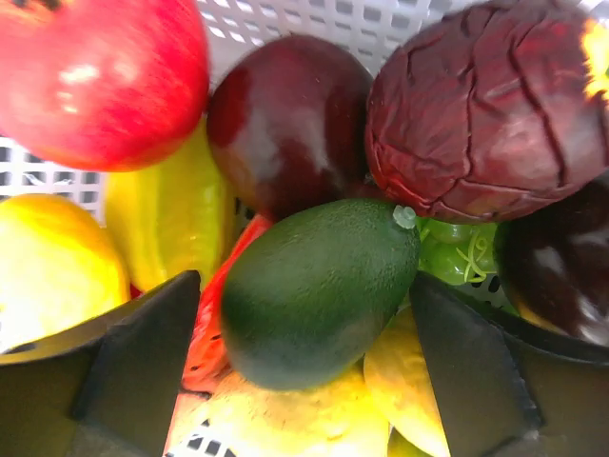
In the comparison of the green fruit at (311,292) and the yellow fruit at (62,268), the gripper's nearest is the green fruit.
